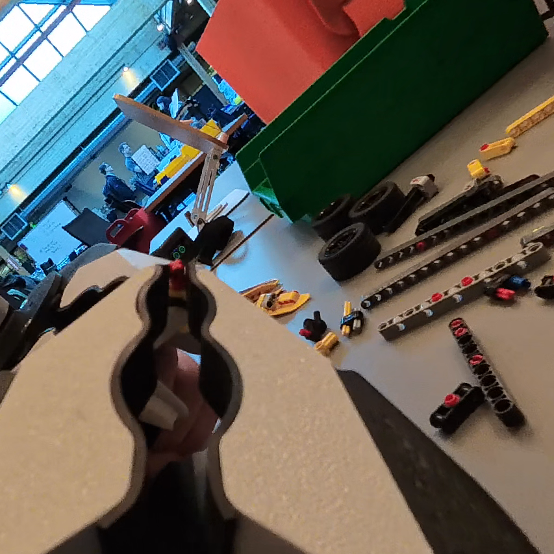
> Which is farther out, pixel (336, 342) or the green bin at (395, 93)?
the green bin at (395, 93)
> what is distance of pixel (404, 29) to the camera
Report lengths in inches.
around 20.4 in
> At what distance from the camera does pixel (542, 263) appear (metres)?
around 0.279 m
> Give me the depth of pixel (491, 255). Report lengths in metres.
around 0.316 m
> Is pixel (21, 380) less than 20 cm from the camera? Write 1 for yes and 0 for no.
1
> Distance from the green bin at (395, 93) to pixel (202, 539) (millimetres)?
around 434 mm
